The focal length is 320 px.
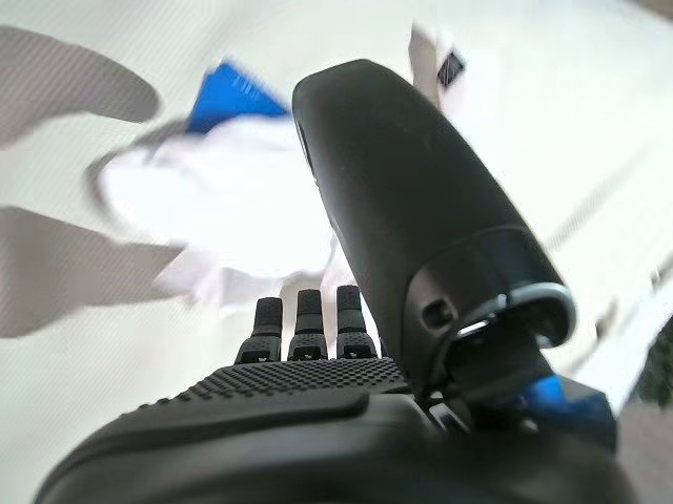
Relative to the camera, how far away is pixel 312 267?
0.303 m

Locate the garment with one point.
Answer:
(242, 200)

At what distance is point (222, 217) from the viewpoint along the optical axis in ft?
0.858

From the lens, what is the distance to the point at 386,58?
279 mm

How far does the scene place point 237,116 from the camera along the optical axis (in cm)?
24.5

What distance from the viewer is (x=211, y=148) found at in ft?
0.760
